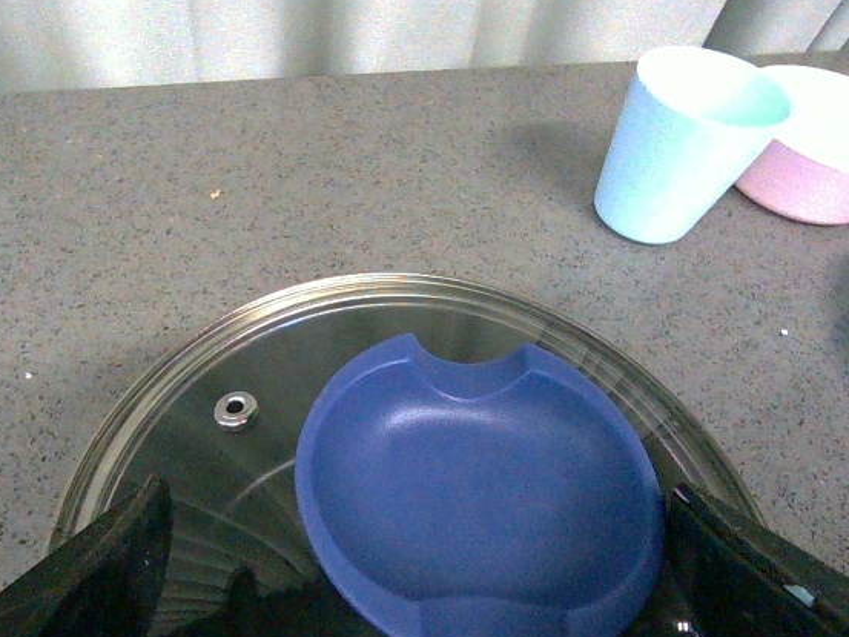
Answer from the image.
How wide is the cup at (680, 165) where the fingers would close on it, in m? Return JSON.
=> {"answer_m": 0.065}
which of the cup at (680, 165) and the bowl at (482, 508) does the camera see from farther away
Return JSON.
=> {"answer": "cup"}
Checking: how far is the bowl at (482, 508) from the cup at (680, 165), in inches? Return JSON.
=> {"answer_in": 10.8}
